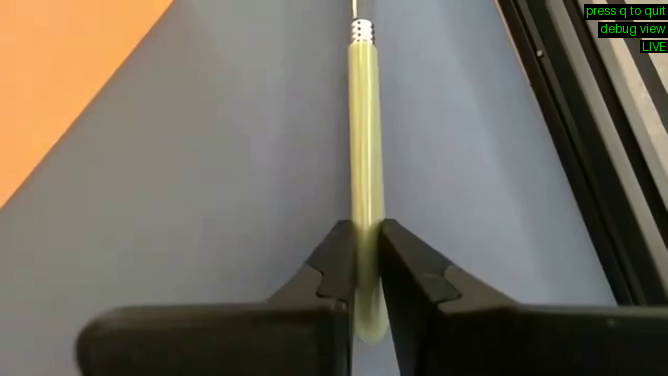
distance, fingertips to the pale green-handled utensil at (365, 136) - 3.4 centimetres.
